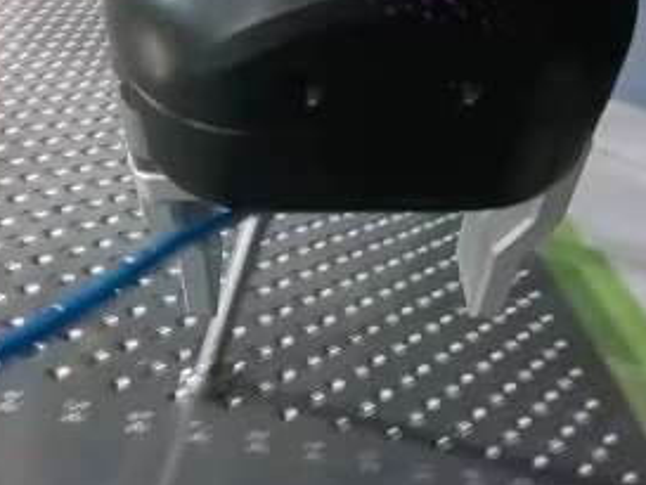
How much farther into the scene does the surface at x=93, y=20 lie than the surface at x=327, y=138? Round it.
around 0.44 metres

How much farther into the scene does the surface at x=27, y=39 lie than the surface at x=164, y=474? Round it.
around 0.25 metres

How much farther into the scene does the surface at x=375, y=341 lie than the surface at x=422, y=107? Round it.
around 0.22 metres

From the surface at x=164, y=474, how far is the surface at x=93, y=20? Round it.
around 0.41 metres

